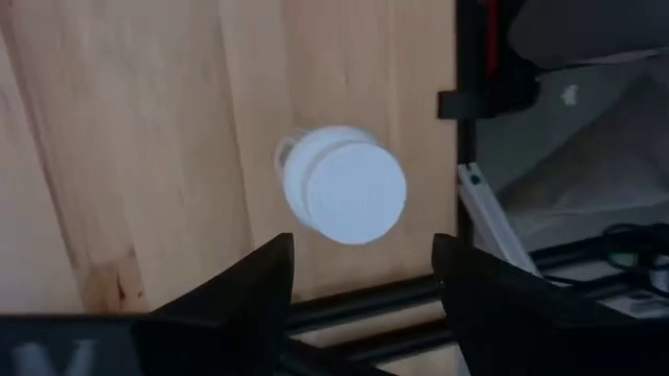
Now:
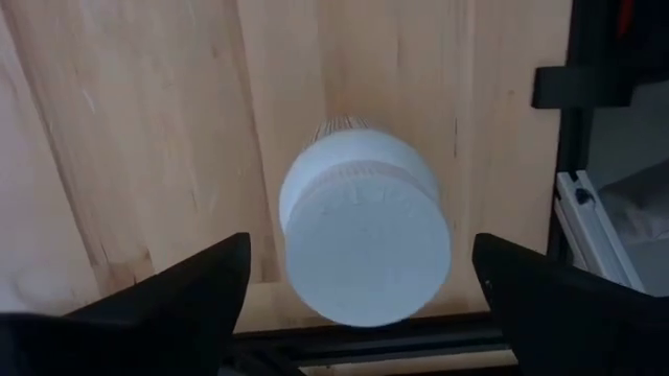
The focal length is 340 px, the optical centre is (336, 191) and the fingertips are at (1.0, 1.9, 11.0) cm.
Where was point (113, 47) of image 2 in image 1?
[111, 66]
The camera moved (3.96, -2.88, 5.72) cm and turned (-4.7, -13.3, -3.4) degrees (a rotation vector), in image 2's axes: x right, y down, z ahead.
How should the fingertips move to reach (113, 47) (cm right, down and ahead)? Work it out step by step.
Same point in image 1: (111, 66)
Lens distortion: small
Without the rotation = (111, 66) rotated by (4.7, 13.3, 3.4) degrees = (213, 39)
Parallax in x = 213 − 113 = 100 px
Pixels from centre = 213 − 336 = -123 px
Depth = (focal length × move right − pixels from centre × move ahead) ÷ parallax = (340 × 3.96 − (-123) × 5.72) ÷ 100 = (1346.4 − (-703.56)) ÷ 100 = 2049.96 ÷ 100 = 20.5 cm
Right of the camera ≈ -13.7 cm
Down from the camera ≈ -8.8 cm
From the fingertips = (right, down, depth) − fingertips = (-13.7, -8.8, 20.5) − (1.0, 1.9, 11.0) = (-14.7, -10.7, 9.5) cm
Between the fingers? no
